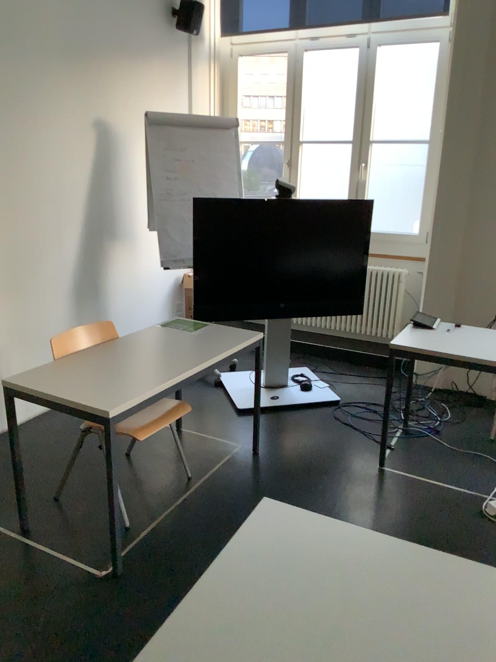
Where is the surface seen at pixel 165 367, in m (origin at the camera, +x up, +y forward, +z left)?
(-0.20, 2.46, 0.37)

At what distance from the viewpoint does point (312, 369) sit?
14.8 ft

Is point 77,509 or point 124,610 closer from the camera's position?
point 124,610

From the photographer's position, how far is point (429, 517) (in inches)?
103

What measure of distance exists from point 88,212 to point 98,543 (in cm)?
219

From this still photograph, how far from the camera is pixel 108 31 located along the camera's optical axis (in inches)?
144

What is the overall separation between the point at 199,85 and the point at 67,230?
6.79 ft

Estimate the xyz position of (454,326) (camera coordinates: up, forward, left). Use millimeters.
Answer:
(-14, 3711, -1408)

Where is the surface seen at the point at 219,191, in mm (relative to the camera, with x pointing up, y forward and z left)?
(1005, 4160, 208)

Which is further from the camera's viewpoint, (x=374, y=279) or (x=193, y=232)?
(x=374, y=279)

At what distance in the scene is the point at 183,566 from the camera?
227 cm

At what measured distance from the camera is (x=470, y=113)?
365 centimetres

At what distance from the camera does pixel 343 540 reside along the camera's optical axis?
1.33 m

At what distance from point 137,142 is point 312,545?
354 centimetres

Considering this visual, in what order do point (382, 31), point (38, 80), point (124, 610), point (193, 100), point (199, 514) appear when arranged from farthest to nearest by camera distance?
point (193, 100) > point (382, 31) > point (38, 80) > point (199, 514) > point (124, 610)

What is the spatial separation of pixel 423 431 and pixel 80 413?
2280 mm

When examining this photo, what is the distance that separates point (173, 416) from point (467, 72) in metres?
2.97

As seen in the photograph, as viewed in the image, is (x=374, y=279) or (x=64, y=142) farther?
(x=374, y=279)

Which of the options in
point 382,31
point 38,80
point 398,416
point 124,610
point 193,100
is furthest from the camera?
point 193,100

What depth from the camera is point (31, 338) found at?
3.43 meters

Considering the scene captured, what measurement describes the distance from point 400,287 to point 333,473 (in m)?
2.21

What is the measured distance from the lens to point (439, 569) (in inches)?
49.3

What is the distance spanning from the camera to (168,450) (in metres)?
3.17
